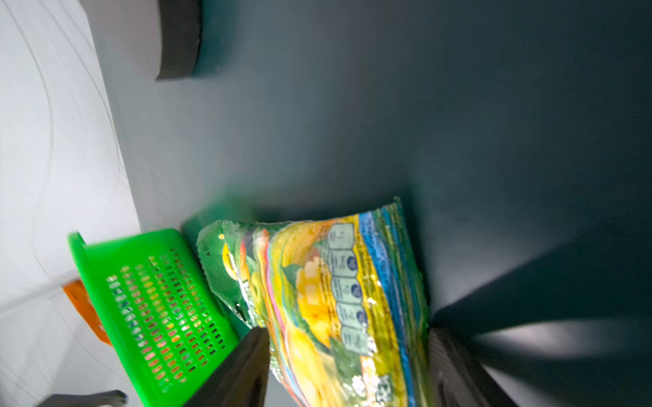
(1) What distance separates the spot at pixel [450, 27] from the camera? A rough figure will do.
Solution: about 6 centimeters
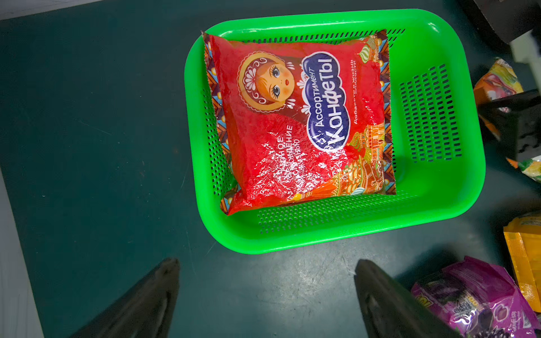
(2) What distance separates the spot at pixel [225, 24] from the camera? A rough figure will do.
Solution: about 22 centimeters
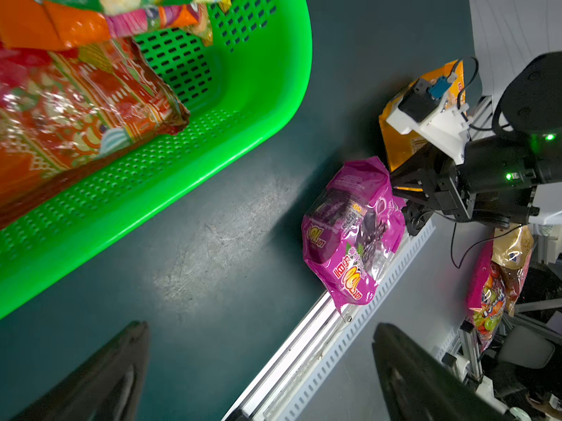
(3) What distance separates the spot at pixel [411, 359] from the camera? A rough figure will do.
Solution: about 8 centimeters
